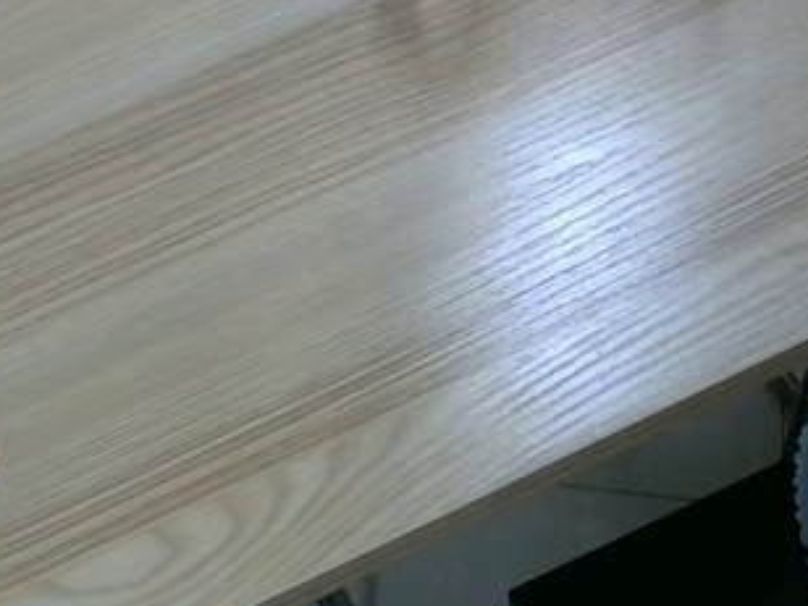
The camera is 27.4 cm above the work surface.
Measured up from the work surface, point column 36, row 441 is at 0.0 cm.
